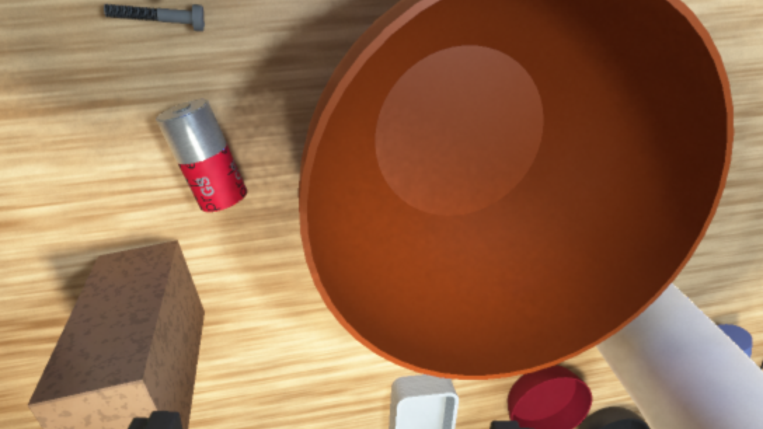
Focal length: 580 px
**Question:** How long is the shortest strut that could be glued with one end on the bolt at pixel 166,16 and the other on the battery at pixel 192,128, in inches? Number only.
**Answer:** 1.2

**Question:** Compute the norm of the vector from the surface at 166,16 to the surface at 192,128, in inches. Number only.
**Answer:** 2.0

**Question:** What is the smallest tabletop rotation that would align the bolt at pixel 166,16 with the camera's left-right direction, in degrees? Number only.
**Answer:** 5

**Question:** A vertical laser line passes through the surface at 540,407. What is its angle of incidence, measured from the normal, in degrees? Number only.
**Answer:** 0

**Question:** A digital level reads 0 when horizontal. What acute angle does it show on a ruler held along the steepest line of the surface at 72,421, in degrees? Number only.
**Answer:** 0

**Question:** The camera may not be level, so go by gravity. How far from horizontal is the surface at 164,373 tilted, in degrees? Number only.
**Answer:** 90

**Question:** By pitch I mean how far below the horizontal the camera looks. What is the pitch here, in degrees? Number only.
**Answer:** 62

